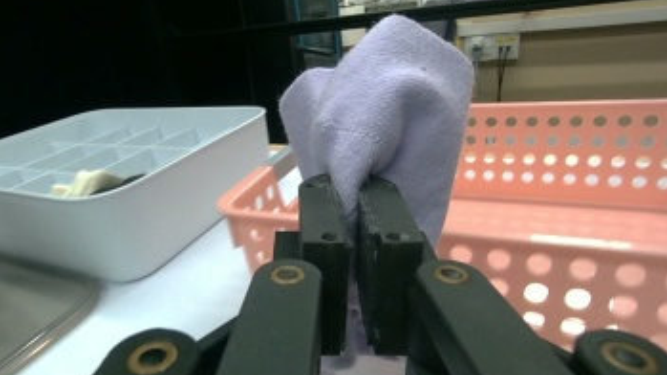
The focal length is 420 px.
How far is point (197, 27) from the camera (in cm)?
147.4
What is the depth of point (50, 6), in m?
1.23
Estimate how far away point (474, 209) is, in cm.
34.5
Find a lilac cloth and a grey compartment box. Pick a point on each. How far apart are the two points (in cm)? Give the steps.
Lilac cloth: pixel (385, 121), depth ≈ 9.9 cm
Grey compartment box: pixel (125, 238), depth ≈ 30.4 cm
Offset in the image plane ≈ 16.2 cm
Depth offset = 30.4 - 9.9 = 20.5 cm
Straight-line distance = √(offset in the image plane² + depth offset²) = √(16.2² + 20.5²) = 26.1 cm
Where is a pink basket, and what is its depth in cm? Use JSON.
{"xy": [597, 161], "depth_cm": 31.6}
